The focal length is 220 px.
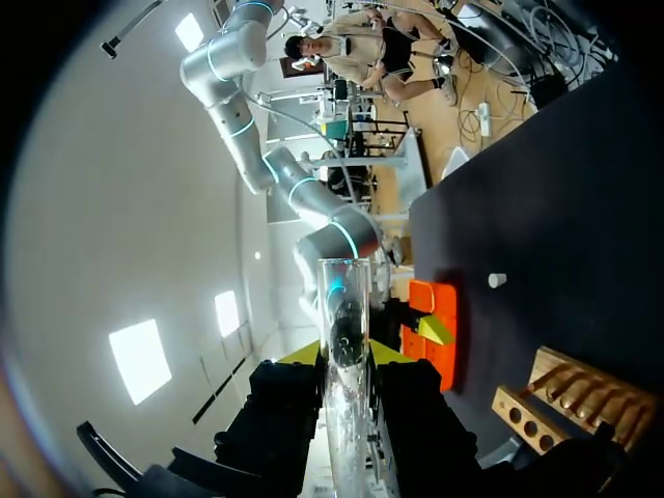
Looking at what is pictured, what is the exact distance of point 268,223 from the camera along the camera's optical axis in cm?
520.6

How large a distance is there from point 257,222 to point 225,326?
2.515 metres

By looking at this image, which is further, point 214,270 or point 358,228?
point 214,270

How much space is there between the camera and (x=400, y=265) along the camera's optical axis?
231.8 centimetres

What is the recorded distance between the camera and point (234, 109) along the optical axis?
1.262ft

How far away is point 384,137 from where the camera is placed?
3.061m

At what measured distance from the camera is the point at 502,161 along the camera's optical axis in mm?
244

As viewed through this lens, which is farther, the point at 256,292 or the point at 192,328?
the point at 256,292

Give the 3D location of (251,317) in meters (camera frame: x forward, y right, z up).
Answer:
(3.564, -1.615, -1.027)

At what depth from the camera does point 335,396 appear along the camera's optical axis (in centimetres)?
9.4

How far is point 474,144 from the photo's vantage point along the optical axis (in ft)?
3.797

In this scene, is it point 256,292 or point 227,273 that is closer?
point 227,273

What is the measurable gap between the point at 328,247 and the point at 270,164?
380mm

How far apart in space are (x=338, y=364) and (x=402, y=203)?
8.887 ft

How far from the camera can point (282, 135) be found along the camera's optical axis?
5.263 meters

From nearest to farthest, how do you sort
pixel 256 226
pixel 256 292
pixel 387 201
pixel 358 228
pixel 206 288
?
pixel 358 228 < pixel 206 288 < pixel 387 201 < pixel 256 292 < pixel 256 226

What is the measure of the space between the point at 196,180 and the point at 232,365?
263.8 centimetres

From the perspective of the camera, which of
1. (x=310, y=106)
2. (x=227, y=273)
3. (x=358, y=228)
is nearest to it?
(x=358, y=228)

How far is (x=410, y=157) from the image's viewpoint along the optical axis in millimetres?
2086

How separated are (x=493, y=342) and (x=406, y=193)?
2.330 m

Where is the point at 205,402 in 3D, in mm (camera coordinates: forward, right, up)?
(1767, -1574, -1632)

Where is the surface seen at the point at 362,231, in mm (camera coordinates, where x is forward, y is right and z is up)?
(428, 38, 55)

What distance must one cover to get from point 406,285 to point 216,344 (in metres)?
2.723
